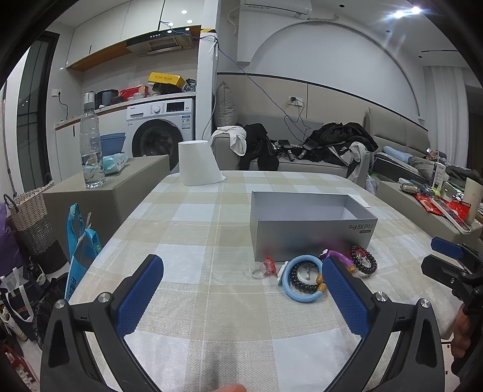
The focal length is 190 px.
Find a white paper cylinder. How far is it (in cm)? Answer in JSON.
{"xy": [198, 166], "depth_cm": 49.2}
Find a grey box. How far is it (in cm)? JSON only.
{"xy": [289, 225], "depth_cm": 21.4}
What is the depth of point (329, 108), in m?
1.790
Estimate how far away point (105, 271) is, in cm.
19.0
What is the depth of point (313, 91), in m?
1.717
